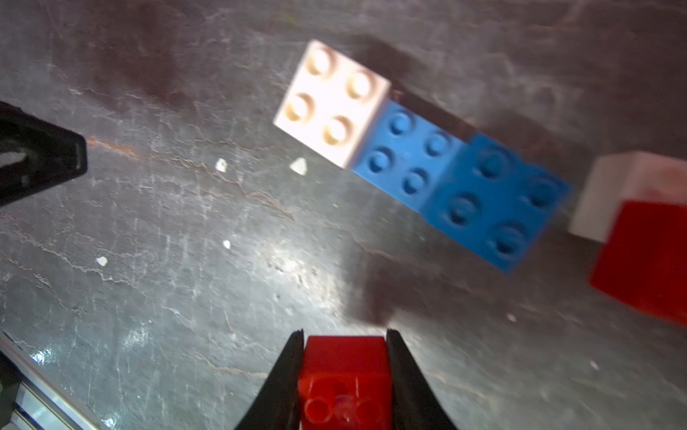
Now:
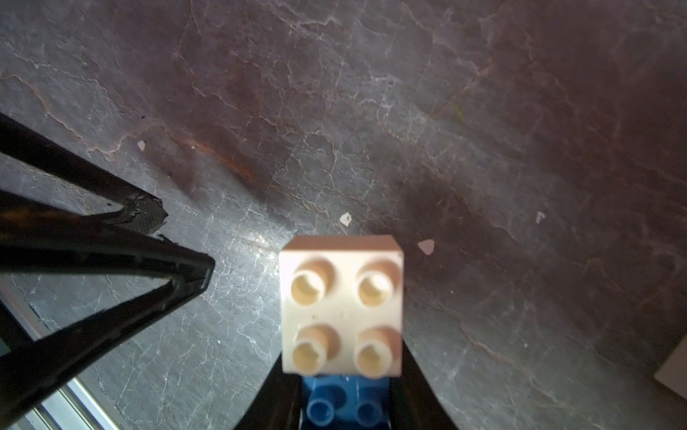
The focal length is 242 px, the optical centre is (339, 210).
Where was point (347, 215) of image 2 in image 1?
[221, 161]
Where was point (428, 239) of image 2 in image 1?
[299, 158]
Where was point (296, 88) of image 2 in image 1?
[147, 55]
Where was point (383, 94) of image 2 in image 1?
[220, 29]
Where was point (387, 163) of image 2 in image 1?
[242, 96]
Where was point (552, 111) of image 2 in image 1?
out of view
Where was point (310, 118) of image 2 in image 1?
[166, 79]
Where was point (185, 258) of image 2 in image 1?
moved
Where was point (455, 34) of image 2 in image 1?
out of view
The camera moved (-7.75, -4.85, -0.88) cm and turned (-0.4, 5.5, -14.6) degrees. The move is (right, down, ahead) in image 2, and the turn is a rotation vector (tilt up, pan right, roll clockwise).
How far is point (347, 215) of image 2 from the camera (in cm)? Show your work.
Match in image 1: (221, 161)
Lens distortion: small
With the camera's turn undone = (221, 161) rotated by (0.4, -5.5, 14.6) degrees = (208, 124)
Shift in x = 208 − 347 = -139 px
Pixels from centre = 208 − 339 = -131 px
Depth = (focal length × move right − pixels from centre × move ahead) ÷ shift = (242 × (-7.75) − (-131) × (-0.88)) ÷ (-139) = (-1875.5 − 115.28) ÷ (-139) = -1990.78 ÷ (-139) = 14.3 cm
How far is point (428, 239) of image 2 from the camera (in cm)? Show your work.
Match in image 1: (299, 158)
Lens distortion: small
With the camera's turn undone = (299, 158) rotated by (0.4, -5.5, 14.6) degrees = (290, 144)
Shift in x = 290 − 428 = -138 px
Pixels from centre = 290 − 339 = -49 px
Depth = (focal length × move right − pixels from centre × move ahead) ÷ shift = (242 × (-7.75) − (-49) × (-0.88)) ÷ (-138) = (-1875.5 − 43.12) ÷ (-138) = -1918.62 ÷ (-138) = 13.9 cm
